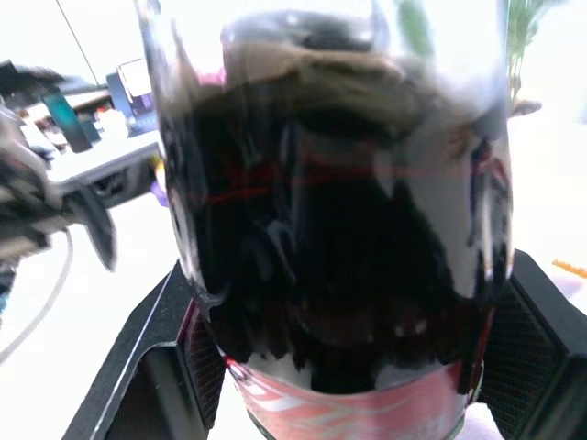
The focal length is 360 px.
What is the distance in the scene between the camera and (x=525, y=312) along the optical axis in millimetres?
62

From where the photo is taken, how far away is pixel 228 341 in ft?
0.20

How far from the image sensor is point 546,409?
57 millimetres

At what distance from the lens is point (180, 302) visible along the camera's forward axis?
65 millimetres

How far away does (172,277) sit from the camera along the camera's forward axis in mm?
69

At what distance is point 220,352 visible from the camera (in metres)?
0.07

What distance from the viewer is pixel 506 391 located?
0.06 meters

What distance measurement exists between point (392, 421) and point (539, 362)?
0.03 meters

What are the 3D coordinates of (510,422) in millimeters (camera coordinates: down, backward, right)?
(36, -63, 39)

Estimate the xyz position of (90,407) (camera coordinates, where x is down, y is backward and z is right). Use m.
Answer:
(0.029, -0.054, -0.030)

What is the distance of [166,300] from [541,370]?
0.06 metres

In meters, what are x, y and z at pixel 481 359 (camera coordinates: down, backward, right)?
(0.025, -0.065, 0.035)

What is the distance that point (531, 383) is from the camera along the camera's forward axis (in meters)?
0.06

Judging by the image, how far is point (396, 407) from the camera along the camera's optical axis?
57mm
